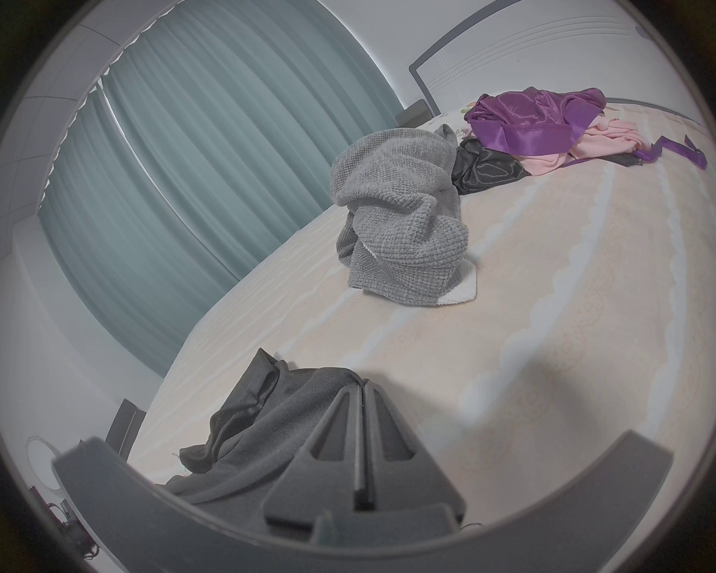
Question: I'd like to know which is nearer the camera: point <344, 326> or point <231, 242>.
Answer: point <344, 326>

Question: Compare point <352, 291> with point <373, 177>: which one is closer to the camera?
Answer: point <373, 177>

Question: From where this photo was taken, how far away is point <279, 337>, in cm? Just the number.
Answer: 22.9

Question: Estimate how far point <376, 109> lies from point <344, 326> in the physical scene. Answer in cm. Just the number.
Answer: 157.6

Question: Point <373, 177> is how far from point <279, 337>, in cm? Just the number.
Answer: 20.8

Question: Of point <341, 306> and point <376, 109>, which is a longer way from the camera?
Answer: point <376, 109>

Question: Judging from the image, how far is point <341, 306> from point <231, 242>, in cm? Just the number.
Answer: 131.2

